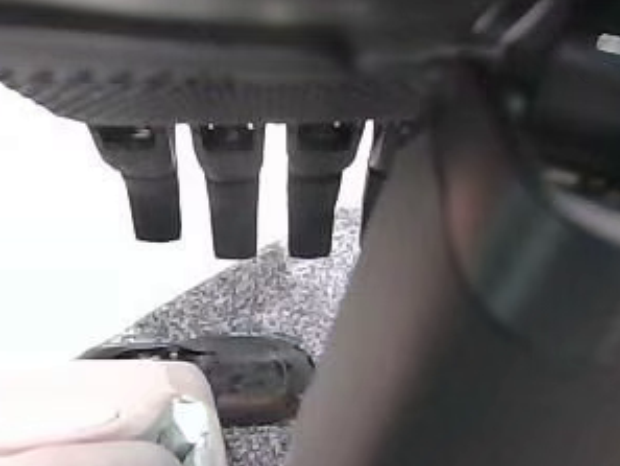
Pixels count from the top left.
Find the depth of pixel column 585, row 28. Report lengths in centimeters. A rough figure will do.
5 centimeters
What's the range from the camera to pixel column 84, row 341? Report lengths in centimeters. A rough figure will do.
48 centimeters
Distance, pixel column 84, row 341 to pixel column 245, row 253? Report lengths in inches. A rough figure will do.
13 inches
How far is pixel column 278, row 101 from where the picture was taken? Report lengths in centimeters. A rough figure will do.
8 centimeters
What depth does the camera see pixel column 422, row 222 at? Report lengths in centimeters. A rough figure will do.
6 centimeters
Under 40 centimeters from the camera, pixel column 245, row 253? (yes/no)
yes
